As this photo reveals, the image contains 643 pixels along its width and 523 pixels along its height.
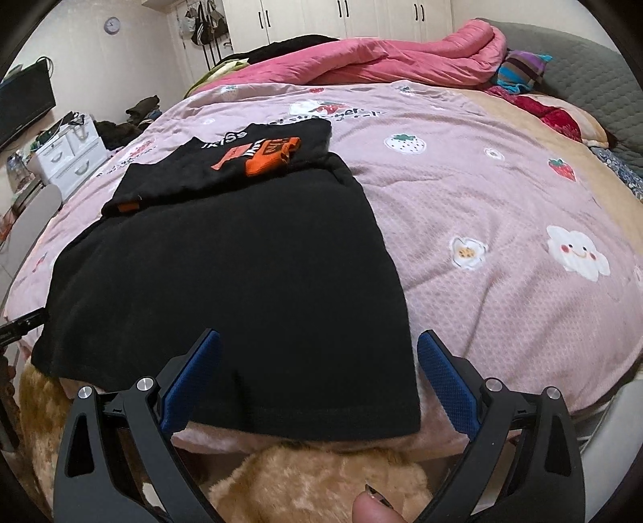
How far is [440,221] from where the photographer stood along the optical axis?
0.175 m

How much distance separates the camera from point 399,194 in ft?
0.693

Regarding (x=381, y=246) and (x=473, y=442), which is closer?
(x=473, y=442)

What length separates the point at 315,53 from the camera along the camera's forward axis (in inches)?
27.56

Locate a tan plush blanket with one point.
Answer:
[322, 479]

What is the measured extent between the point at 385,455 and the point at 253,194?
241 mm

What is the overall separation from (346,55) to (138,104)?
83.33 inches

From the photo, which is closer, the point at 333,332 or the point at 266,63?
the point at 333,332

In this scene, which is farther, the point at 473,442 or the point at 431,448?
the point at 431,448

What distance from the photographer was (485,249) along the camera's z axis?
0.491 ft

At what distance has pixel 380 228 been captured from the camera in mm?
178

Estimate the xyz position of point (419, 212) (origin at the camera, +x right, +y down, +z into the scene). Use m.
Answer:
(0.081, -0.042, 0.185)

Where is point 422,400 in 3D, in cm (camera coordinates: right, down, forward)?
(5.1, 6.8, 10.1)

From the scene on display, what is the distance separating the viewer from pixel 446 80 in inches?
29.84

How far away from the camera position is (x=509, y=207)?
0.181 m

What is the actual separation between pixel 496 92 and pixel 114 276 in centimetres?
147.0

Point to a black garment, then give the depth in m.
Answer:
(225, 282), 0.158 m

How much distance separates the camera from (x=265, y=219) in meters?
0.197

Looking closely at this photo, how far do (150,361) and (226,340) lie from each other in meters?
0.065
